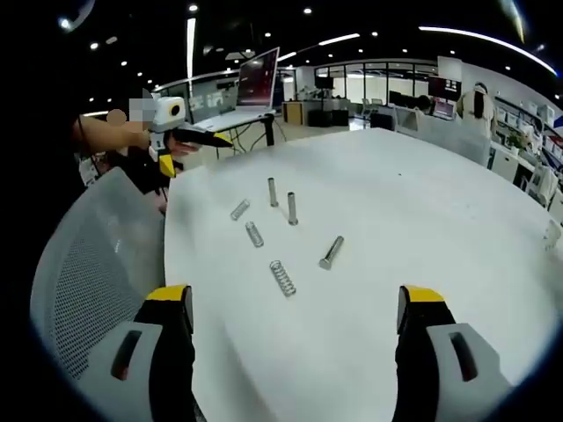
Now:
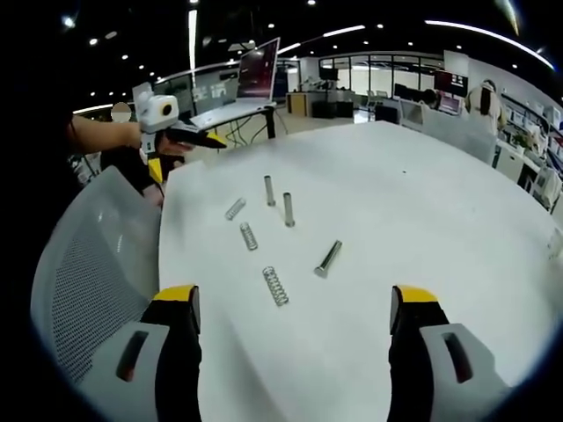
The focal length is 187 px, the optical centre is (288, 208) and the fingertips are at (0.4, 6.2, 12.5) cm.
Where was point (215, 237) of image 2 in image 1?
[220, 236]
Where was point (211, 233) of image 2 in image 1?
[216, 233]
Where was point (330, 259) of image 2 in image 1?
[333, 252]
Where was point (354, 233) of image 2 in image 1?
[355, 229]
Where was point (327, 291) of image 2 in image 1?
[332, 282]
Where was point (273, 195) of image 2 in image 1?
[276, 197]
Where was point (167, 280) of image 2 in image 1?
[174, 277]
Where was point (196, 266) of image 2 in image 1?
[200, 264]
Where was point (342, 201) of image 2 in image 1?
[342, 201]
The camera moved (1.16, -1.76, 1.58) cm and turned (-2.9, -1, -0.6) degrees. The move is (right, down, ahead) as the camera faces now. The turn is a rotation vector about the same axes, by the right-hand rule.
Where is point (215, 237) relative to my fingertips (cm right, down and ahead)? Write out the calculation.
In image 1: (220, 236)
Lens distortion: too large to triangulate
Depth ≈ 29.4 cm
Right of the camera ≈ -12.3 cm
Down from the camera ≈ 5.0 cm
Offset = (right, down, depth) − fingertips = (-12.3, 5.0, 29.4) − (0.4, 6.2, 12.5) = (-12.7, -1.2, 16.9) cm
Between the fingers? no
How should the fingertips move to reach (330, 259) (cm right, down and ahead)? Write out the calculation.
In image 1: (333, 252)
Lens distortion: too large to triangulate
Depth ≈ 23.5 cm
Right of the camera ≈ 5.4 cm
Down from the camera ≈ 6.8 cm
Offset = (right, down, depth) − fingertips = (5.4, 6.8, 23.5) − (0.4, 6.2, 12.5) = (5.0, 0.6, 11.0) cm
Between the fingers? no
